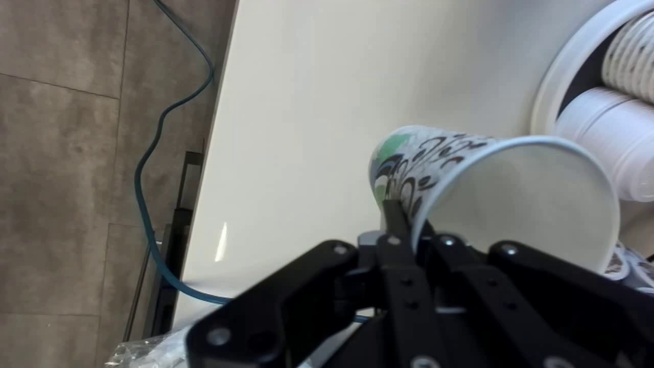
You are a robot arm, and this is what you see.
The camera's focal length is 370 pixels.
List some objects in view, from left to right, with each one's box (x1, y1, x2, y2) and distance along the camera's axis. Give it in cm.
1. white plastic cup: [554, 87, 634, 142], 41.6 cm
2. white plastic cup: [575, 100, 654, 201], 37.4 cm

